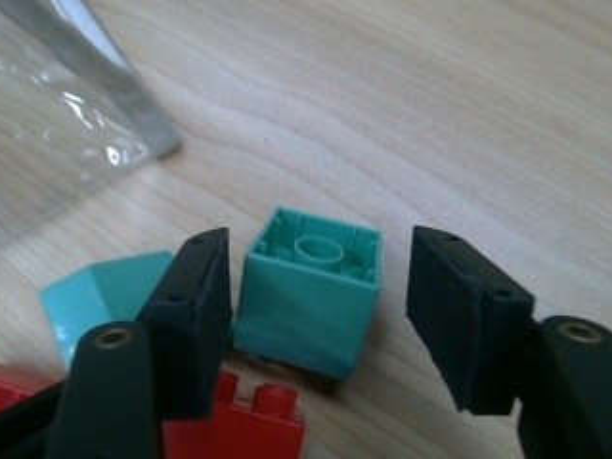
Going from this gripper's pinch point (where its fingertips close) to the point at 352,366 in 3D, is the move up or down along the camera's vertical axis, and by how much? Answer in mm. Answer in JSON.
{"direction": "down", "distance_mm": 24}

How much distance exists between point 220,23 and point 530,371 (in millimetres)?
148

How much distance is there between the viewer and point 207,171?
13.5cm

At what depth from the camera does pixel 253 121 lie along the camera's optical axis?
141 millimetres

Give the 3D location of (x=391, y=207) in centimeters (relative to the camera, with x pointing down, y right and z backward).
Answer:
(-0.7, 2.6, -13.1)

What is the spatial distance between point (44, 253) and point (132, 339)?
0.086 m

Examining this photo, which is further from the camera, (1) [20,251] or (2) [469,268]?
(1) [20,251]

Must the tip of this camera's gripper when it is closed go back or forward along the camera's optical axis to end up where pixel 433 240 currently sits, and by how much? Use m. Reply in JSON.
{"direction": "back", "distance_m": 0.024}

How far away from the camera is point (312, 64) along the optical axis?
148mm

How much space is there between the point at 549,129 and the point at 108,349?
0.144 meters

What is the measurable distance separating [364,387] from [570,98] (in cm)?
11.7

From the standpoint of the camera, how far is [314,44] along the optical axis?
15.0 centimetres

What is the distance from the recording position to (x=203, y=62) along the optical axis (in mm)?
149

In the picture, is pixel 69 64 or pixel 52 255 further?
pixel 69 64

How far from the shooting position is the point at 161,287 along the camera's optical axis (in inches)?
2.73

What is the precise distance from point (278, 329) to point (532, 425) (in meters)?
0.047

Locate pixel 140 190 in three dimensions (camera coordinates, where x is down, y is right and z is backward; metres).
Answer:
(-0.013, -0.054, -0.133)

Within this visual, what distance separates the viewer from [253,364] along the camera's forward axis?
0.117 metres

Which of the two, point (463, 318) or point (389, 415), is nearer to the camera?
point (463, 318)

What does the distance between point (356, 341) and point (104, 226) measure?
0.090 m

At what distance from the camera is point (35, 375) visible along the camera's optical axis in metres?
0.112

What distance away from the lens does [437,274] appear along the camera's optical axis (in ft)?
0.276

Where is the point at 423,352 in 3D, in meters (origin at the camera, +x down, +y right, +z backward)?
(0.035, 0.033, -0.118)

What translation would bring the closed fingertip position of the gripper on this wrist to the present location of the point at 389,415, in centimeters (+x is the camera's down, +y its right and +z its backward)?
(4.4, 1.9, 0.0)

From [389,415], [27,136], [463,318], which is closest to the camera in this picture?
[463,318]

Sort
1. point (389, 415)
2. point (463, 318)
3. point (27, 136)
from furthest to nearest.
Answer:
point (27, 136) → point (389, 415) → point (463, 318)

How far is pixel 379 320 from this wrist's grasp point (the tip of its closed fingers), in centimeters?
2.8
